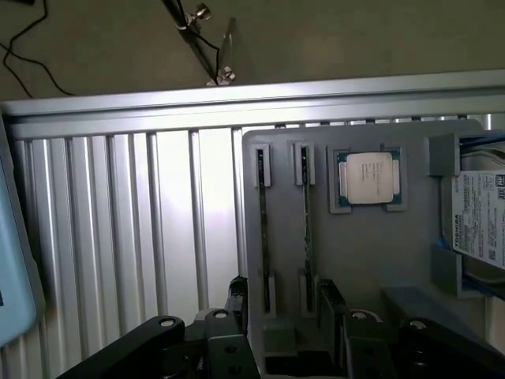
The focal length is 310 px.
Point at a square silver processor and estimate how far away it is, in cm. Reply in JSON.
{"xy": [368, 175], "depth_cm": 25.5}
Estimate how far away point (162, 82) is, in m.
1.128
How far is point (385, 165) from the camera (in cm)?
25.4
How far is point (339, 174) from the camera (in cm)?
25.8
